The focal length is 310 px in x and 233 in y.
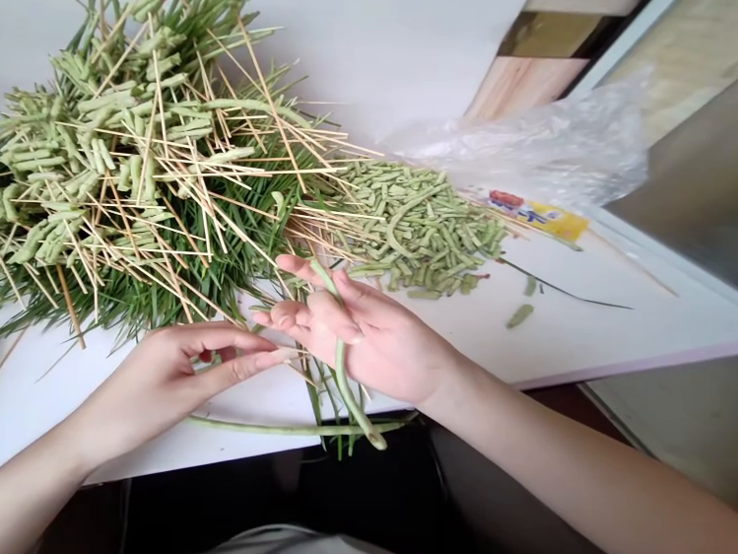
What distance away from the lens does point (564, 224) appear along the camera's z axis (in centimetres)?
61.5

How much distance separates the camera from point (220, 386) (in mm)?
179

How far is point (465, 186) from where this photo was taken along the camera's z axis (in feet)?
2.156

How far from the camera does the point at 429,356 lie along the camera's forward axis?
0.211m

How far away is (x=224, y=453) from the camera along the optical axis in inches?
9.90

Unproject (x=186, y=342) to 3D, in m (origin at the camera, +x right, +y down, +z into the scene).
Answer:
(-0.112, 0.054, 0.177)

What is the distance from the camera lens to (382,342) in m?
0.207

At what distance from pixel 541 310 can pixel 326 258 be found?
0.272 m

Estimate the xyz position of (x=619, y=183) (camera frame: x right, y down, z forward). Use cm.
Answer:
(38.7, -20.9, 62.0)

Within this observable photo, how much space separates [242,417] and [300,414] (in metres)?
0.052

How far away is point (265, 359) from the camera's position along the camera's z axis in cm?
19.8

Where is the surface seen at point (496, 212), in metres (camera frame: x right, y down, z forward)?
(0.199, -0.148, 0.589)

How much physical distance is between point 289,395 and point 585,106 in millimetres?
592

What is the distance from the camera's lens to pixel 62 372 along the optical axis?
24.7 cm

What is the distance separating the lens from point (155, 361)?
164mm

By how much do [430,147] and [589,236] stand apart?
1.035ft

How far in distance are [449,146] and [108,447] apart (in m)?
0.601
